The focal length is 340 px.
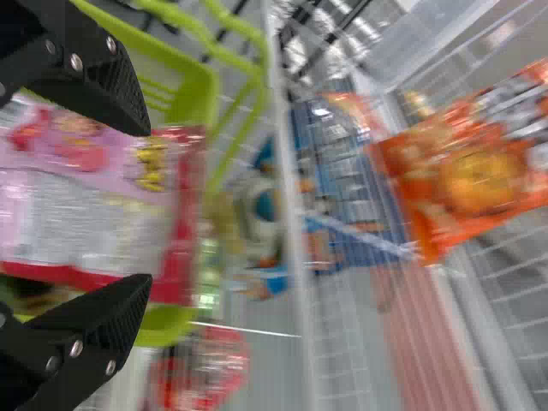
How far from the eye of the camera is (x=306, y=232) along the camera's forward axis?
42.3 centimetres

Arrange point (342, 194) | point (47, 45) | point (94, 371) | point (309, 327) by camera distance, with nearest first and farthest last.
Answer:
point (47, 45) < point (94, 371) < point (309, 327) < point (342, 194)

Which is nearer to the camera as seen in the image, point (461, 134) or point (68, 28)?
point (68, 28)

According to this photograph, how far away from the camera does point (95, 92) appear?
11.2 cm

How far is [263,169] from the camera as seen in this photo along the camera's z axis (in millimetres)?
507

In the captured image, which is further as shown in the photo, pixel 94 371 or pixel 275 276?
pixel 275 276

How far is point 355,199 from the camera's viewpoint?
1.353 feet

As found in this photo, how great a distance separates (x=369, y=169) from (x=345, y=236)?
0.292ft

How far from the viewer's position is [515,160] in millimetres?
310

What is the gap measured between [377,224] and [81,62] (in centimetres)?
34.5

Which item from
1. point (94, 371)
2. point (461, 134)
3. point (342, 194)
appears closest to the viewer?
point (94, 371)

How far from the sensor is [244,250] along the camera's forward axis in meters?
0.469

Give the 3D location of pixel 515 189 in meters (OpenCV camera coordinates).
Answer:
(0.219, -0.013, 0.308)

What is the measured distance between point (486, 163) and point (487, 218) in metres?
0.052

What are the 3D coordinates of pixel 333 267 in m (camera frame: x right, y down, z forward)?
(0.066, 0.076, 0.401)

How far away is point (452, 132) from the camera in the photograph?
0.341 meters

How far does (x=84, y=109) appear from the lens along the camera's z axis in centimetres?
12.6

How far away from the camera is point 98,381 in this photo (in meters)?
0.118

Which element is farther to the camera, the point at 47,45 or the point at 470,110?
the point at 470,110

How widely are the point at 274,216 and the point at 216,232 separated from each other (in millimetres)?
107

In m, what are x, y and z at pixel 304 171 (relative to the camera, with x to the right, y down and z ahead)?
(0.036, -0.044, 0.463)

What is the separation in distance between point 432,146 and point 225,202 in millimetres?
302

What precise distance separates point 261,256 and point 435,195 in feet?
0.750
